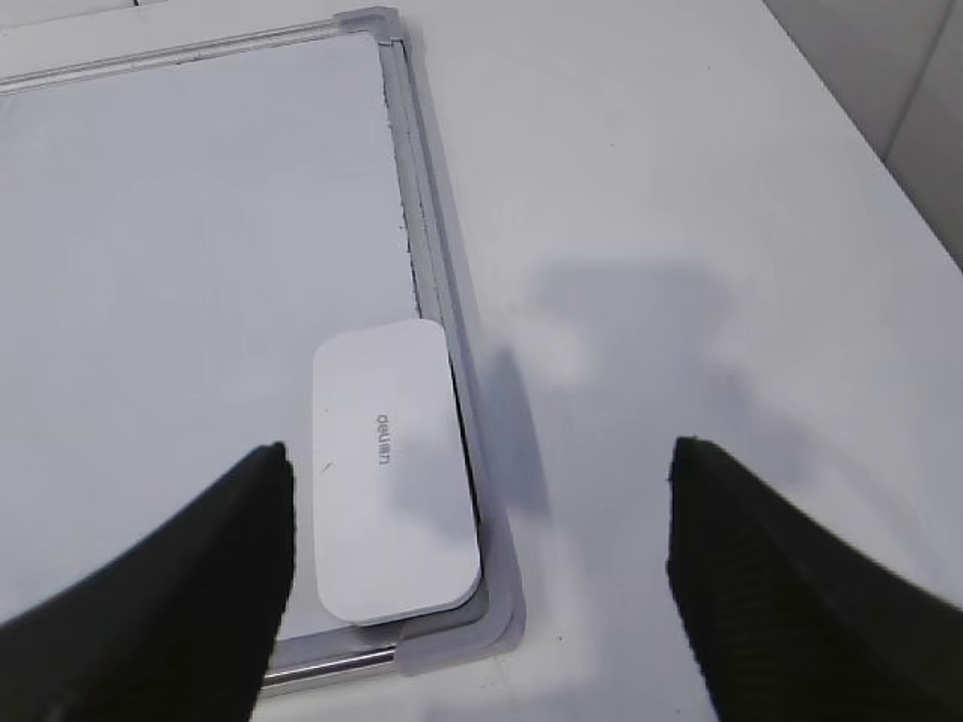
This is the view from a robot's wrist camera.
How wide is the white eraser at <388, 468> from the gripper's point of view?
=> The estimated width of the white eraser at <388, 468> is 6.1 cm.
